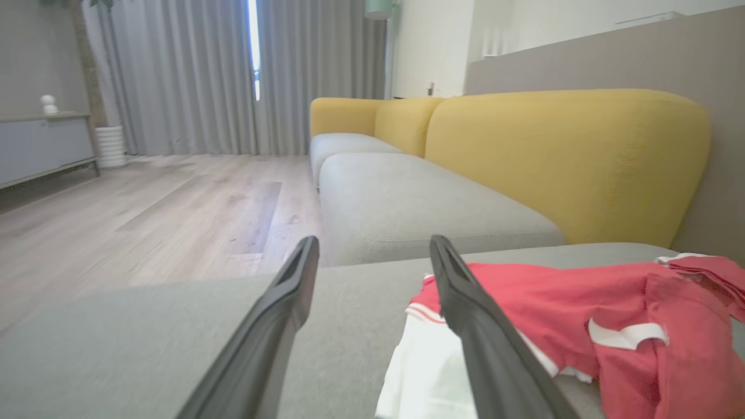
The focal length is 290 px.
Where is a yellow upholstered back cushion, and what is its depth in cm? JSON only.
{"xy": [593, 155], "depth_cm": 68.4}
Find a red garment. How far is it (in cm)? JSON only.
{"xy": [676, 380], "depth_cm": 20.0}
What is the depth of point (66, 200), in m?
1.659
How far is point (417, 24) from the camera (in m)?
2.425
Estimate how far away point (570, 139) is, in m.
0.747
